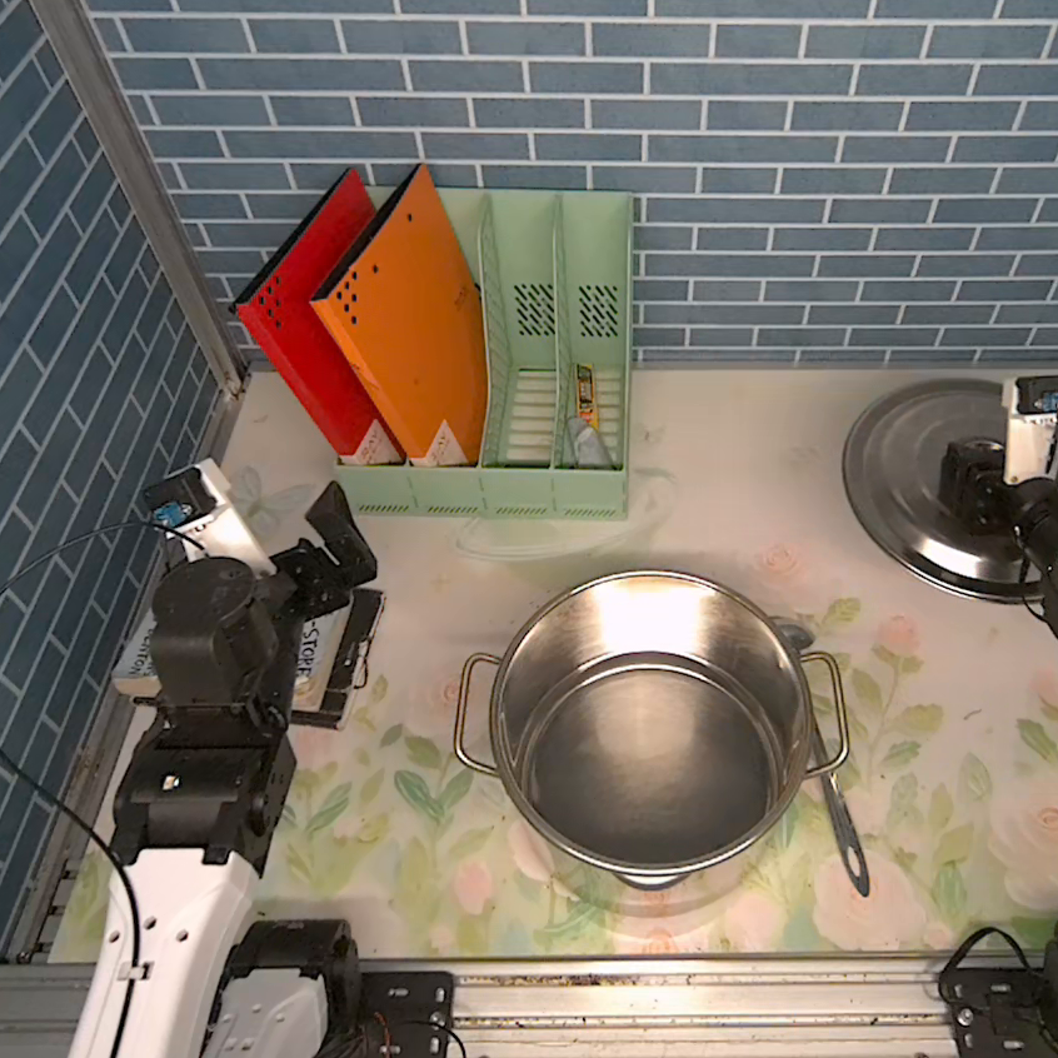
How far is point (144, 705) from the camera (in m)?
0.917
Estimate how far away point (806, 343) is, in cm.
124.7
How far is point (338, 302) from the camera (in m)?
0.866
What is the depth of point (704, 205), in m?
1.074
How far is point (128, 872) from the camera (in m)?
0.484
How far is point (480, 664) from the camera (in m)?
0.779
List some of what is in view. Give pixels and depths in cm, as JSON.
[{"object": "stainless steel pot", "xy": [650, 729], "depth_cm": 92.6}, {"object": "steel ladle spoon", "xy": [851, 848], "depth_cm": 84.0}, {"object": "green file organizer rack", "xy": [539, 264], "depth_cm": 106.6}, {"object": "red folder", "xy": [279, 312], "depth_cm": 88.7}, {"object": "small booklet in rack", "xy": [590, 449], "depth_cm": 111.9}, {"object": "orange folder", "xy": [399, 313], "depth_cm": 91.7}]
